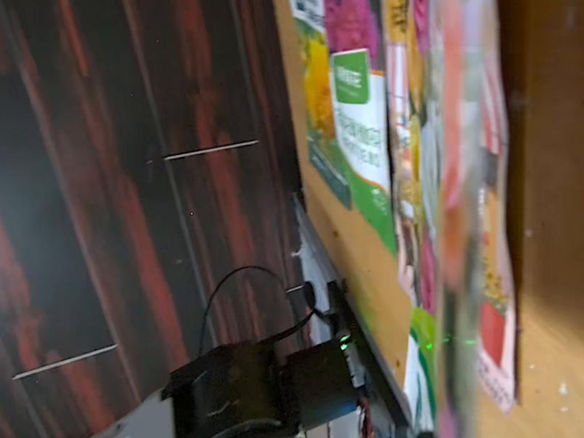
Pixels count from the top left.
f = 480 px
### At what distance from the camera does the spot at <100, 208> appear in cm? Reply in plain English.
Depth: 68.8 cm.

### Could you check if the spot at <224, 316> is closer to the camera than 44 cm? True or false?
False

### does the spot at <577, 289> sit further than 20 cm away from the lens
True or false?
False

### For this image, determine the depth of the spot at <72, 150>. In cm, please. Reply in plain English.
Somewhere near 65.5 cm.

